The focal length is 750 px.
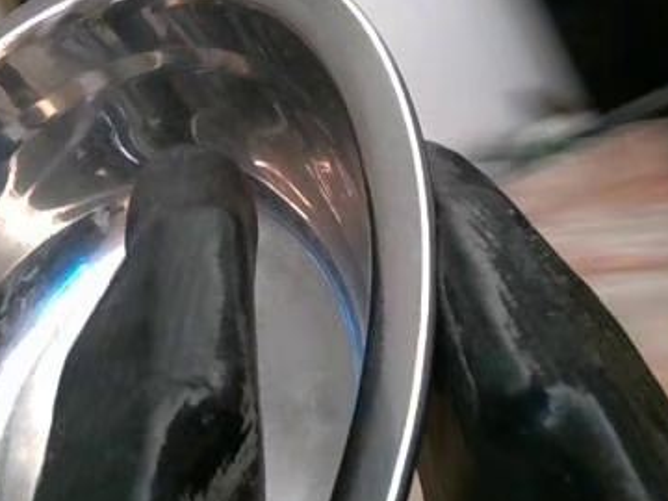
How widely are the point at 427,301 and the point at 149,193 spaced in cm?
3.7

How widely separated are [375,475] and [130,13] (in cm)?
9.6

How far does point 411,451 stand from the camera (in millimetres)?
63

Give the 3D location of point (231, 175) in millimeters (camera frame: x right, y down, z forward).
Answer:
(-12, -9, 87)

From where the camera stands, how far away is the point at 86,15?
0.130m

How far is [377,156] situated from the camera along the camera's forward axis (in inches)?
2.97

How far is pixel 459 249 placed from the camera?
0.071 m

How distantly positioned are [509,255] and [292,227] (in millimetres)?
57

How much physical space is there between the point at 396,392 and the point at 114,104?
10.2 centimetres

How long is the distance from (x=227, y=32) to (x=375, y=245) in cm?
6.1

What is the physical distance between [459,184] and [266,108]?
0.157 feet

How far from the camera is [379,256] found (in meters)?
0.069

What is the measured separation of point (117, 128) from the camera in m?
0.145

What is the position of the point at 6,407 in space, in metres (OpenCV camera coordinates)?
(-0.070, 0.034, 0.153)

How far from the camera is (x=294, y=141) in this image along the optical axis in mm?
115

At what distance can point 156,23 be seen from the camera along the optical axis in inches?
4.93

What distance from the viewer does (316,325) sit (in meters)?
0.116

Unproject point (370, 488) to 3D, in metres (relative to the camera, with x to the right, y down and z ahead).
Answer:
(0.003, 0.019, 0.062)
